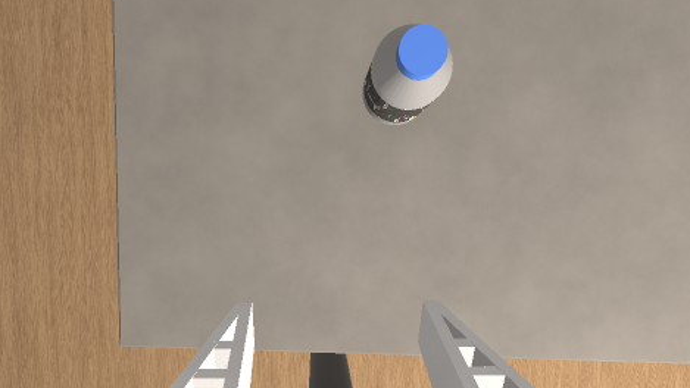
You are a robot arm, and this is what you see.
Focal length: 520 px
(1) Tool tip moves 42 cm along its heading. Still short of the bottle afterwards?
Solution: No.
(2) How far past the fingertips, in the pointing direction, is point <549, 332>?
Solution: 25.8 cm.
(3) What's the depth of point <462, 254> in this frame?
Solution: 45.0 cm.
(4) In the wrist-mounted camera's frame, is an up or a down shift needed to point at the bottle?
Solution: Up.
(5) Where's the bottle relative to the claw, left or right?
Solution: Right.
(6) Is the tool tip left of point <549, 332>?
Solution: Yes.
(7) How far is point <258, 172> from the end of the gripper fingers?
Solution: 32.7 cm.
